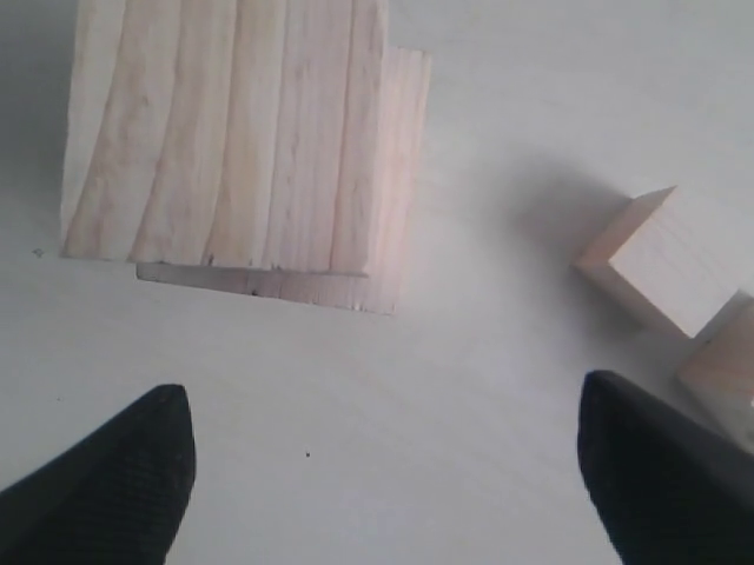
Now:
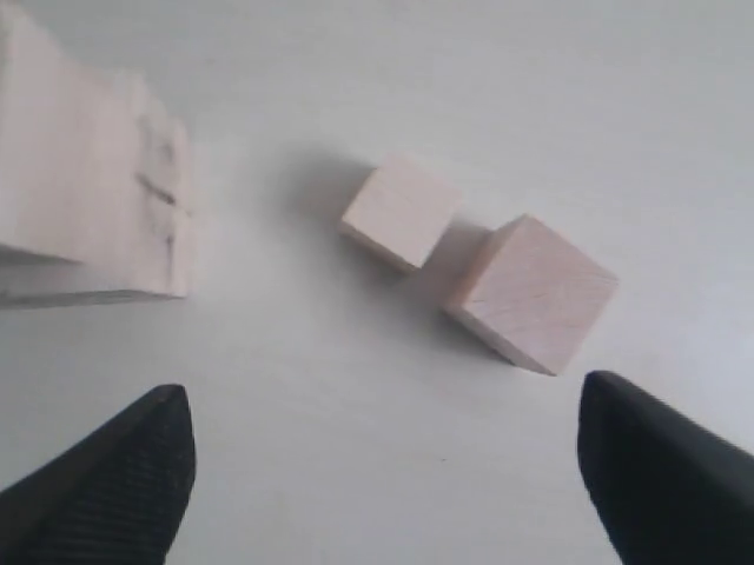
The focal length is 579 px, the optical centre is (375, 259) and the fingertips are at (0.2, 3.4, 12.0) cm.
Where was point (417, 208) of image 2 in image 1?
[700, 267]
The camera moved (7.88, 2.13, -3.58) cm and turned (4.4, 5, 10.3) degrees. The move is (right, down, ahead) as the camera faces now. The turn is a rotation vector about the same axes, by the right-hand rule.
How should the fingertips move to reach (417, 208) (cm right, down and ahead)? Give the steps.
Same point in image 1: (700, 267)
Lens distortion: small
Without the rotation = (700, 267) rotated by (-4.4, -5, -10.3) degrees = (637, 259)
Parallax in x = 637 − 417 = 220 px
Pixels from centre = 637 − 375 = 262 px
Depth = (focal length × move right − pixels from centre × move ahead) ÷ parallax = (579 × 7.88 − 262 × (-3.58)) ÷ 220 = (4562.52 − (-937.96)) ÷ 220 = 5500.48 ÷ 220 = 25.0 cm
Right of the camera = (x − centre x) × depth ÷ focal length = (417 − 375) × 25.0 ÷ 579 = 1.8 cm
Down from the camera = (y − centre y) × depth ÷ focal length = (208 − 259) × 25.0 ÷ 579 = -2.2 cm
From the fingertips = (right, down, depth) − fingertips = (1.8, -2.2, 25.0) − (0.2, 3.4, 12.0) = (1.6, -5.6, 13.0) cm
Is that point where the fingertips would close? no
